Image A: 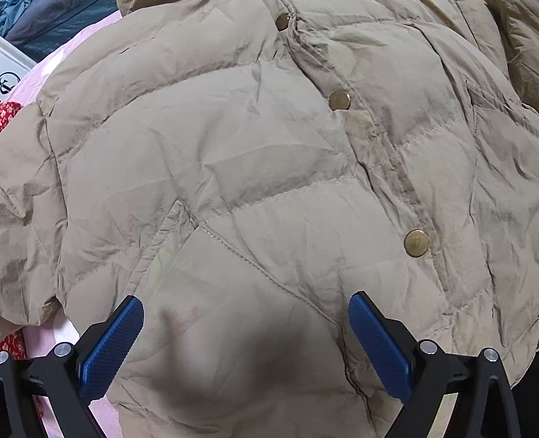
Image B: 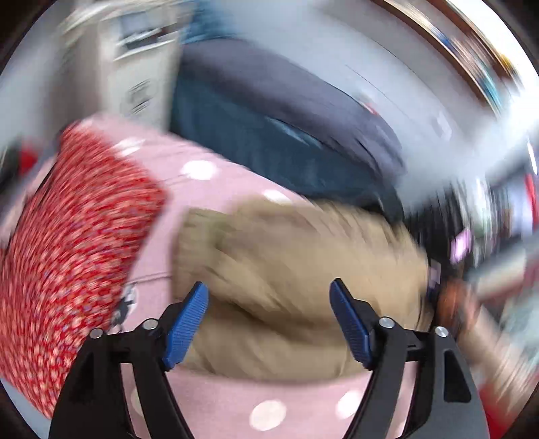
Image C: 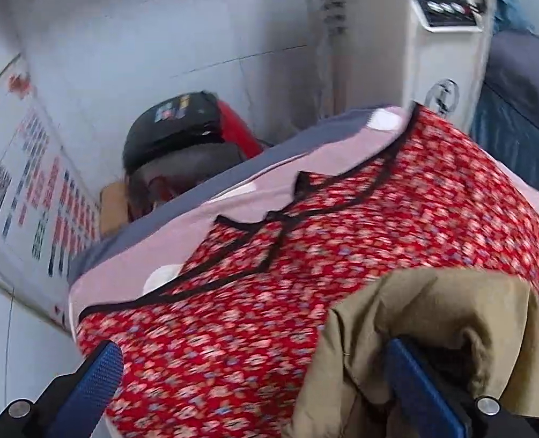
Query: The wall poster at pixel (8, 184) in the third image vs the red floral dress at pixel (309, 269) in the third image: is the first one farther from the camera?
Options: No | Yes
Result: Yes
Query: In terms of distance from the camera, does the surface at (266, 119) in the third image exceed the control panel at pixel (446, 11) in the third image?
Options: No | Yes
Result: Yes
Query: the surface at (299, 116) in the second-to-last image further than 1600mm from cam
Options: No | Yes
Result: No
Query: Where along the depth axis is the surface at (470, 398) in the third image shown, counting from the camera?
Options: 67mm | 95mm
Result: 67mm
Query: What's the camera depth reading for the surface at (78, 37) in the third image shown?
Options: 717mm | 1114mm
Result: 717mm
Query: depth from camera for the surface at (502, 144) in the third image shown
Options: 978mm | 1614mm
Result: 978mm
